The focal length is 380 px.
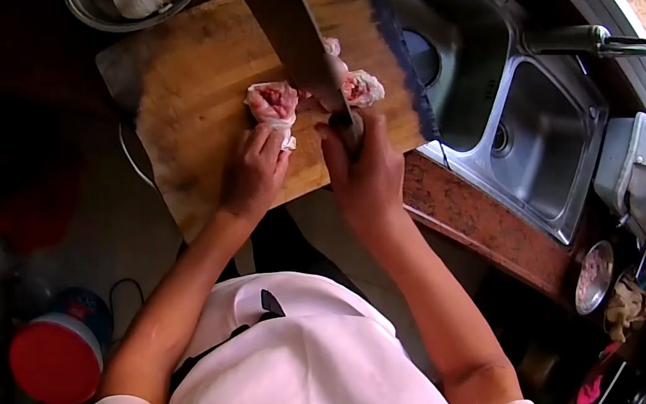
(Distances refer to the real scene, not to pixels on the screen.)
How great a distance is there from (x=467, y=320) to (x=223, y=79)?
42.6 centimetres

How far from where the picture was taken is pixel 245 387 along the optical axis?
0.24 meters

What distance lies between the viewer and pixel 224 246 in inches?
17.16

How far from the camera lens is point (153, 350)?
0.31 m

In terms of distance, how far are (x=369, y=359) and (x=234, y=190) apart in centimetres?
27.7

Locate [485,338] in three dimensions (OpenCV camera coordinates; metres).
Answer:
(0.179, 0.132, 0.362)

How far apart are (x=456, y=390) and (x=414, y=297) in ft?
0.39

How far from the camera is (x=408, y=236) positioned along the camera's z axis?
0.37 meters

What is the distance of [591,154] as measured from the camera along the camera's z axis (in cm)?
78.9

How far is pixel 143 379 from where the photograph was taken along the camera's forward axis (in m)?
0.28

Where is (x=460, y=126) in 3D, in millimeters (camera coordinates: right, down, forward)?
(328, -189, 855)

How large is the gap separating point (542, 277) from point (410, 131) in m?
0.51

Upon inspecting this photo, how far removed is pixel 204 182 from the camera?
0.51 meters

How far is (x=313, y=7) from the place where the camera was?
50.7 centimetres

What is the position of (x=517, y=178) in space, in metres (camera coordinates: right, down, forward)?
(0.527, -0.087, 0.938)

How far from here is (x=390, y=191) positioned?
342 mm
